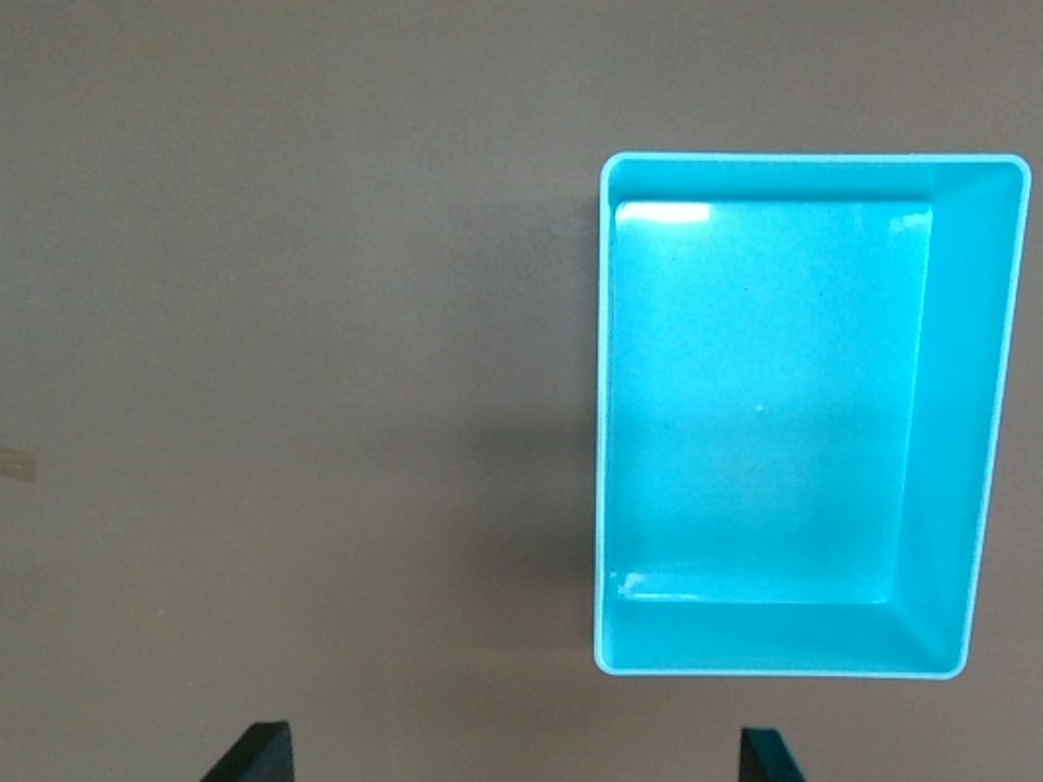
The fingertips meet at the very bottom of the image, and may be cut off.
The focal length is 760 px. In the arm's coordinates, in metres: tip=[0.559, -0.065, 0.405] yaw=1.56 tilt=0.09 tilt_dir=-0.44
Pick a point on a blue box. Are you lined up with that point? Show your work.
Blue box: at (806, 310)
Going straight down, the gripper lands at: (572, 446)
Gap right in the picture ≈ 0.166 m
Gap up in the picture ≈ 0.096 m
Picture right, in the arm's axes = (cos(yaw), sin(yaw)) = (cos(1.56), sin(1.56)) = (0.011, 1.000)
Picture up, in the arm's axes = (-sin(yaw), cos(yaw)) = (-1.000, 0.011)
Move = gap right × picture right + gap up × picture up = 0.166 × (0.011, 1.000) + 0.096 × (-1.000, 0.011) = (-0.094, 0.167) m
New position = tip + move = (0.559, -0.065) + (-0.094, 0.167) = (0.465, 0.102) m
Length of the move = √((-0.094)² + 0.167²) = 0.192 m
Lined up (within 0.02 m)? 0.192 ≥ 0.02, so no
